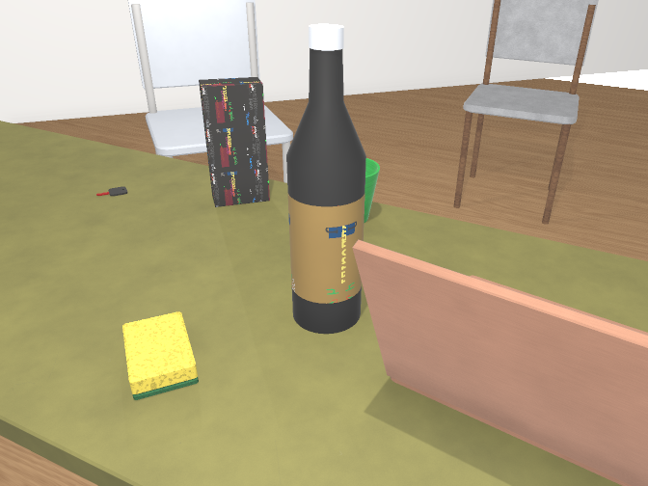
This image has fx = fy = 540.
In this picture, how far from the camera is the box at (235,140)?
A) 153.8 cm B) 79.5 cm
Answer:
B
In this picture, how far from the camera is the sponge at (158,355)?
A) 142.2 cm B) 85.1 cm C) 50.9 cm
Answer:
C
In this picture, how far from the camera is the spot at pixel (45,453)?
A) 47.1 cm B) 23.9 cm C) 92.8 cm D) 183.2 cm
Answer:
A
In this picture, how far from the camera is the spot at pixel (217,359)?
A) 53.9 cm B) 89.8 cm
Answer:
A
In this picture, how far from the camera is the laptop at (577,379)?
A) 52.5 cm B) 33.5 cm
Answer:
B
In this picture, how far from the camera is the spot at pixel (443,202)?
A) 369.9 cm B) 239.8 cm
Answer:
B
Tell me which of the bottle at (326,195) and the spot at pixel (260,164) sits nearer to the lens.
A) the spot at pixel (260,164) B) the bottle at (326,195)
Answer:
B
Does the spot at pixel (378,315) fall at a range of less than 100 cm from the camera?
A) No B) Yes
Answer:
B
